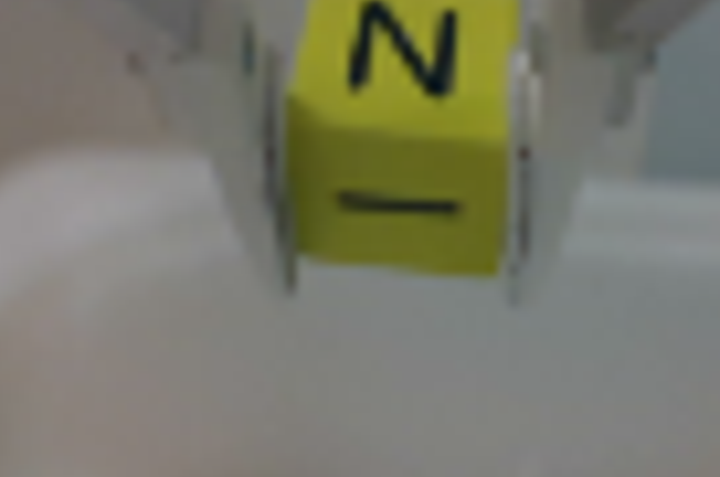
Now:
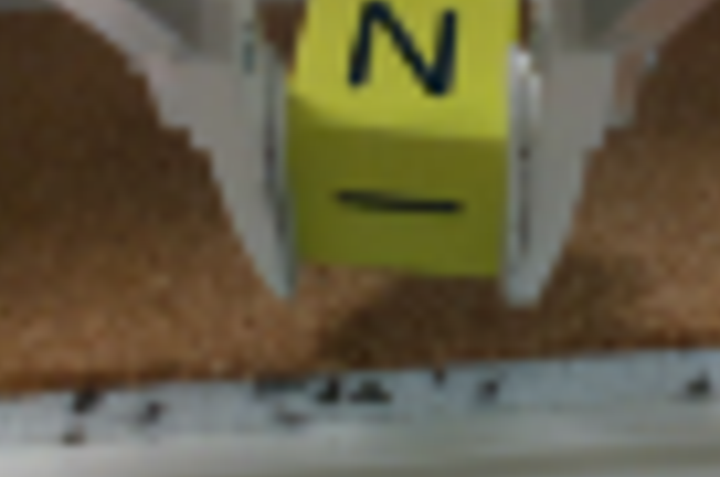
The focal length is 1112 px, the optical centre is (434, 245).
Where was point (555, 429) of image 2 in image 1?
out of view
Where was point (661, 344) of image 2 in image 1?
out of view
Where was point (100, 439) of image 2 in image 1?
out of view
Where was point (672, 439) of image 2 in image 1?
out of view
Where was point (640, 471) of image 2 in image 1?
out of view
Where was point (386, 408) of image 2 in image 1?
out of view
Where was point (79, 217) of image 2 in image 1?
out of view
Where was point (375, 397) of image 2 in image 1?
out of view
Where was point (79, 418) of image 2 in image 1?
out of view
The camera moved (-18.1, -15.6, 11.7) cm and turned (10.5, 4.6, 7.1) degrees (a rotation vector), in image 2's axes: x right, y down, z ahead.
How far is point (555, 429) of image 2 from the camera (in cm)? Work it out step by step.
Same point in image 1: out of view, so can't triangulate
Depth by eye ≈ 18.9 cm
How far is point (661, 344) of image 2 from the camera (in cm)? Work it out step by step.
Same point in image 1: out of view, so can't triangulate
Depth by eye ≈ 19.5 cm
